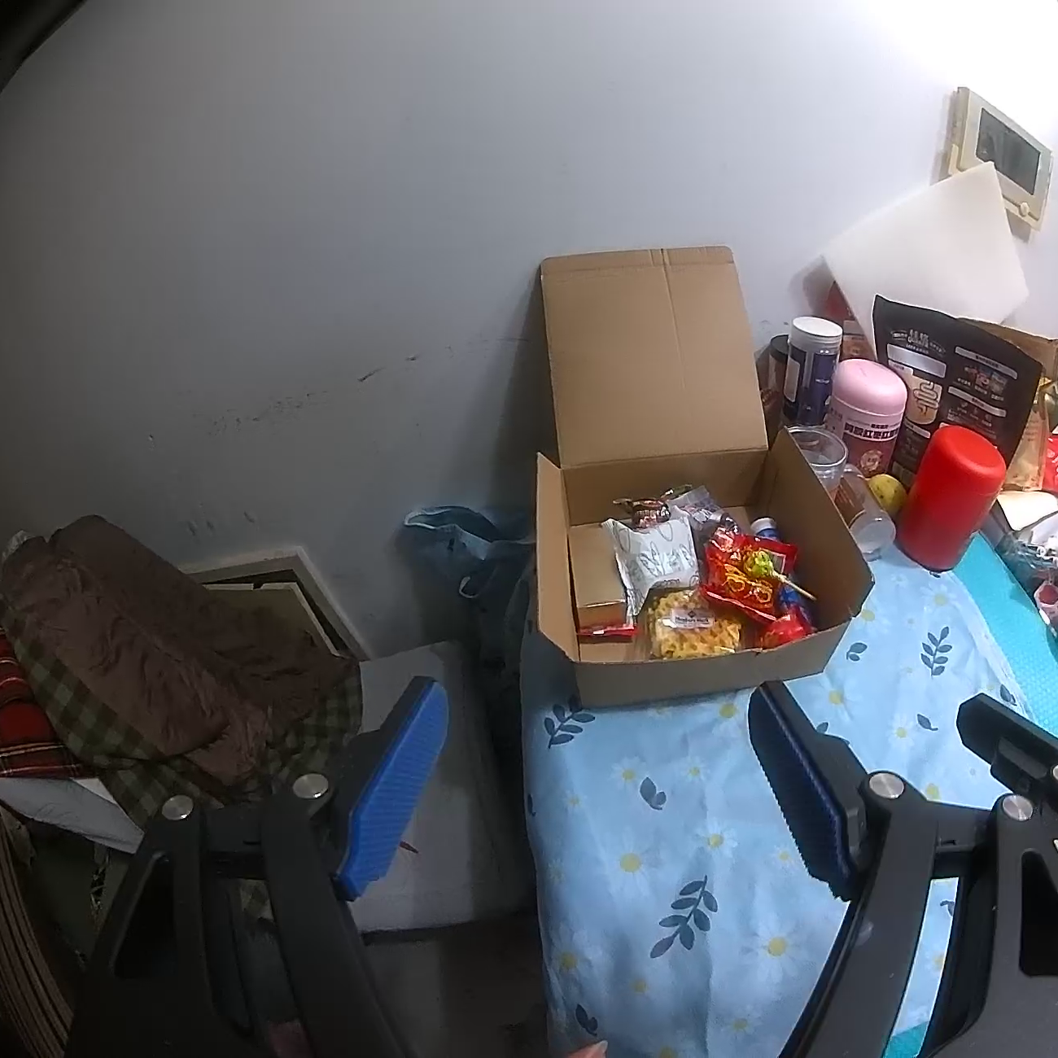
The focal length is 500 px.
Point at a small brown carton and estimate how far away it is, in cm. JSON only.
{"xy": [595, 570], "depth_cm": 46.2}
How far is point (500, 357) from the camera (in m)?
0.584
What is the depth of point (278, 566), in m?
0.762
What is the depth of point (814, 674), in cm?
42.8
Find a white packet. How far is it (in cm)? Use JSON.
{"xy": [660, 558], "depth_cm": 44.6}
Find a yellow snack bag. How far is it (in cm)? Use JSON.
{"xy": [688, 631], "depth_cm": 44.2}
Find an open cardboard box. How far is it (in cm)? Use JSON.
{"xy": [701, 676], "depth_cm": 38.9}
